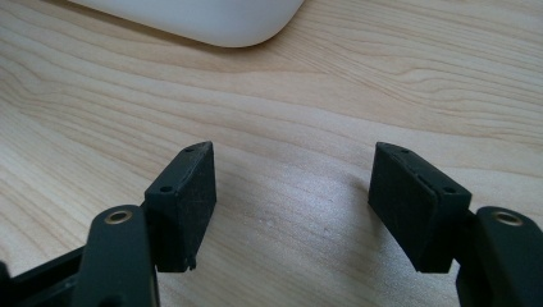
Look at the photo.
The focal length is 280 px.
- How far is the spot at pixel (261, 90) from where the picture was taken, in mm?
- Depth: 132mm.
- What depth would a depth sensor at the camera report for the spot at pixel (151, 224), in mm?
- Maybe 59mm.
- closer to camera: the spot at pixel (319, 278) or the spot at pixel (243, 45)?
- The closer one is the spot at pixel (319, 278).
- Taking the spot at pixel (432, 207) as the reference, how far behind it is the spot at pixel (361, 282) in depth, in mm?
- By about 32mm.
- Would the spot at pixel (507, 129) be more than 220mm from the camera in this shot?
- No
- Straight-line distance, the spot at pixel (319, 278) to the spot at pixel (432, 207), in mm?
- I'd say 48mm.
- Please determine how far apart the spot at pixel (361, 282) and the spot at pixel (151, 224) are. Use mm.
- Best guess: 70mm.
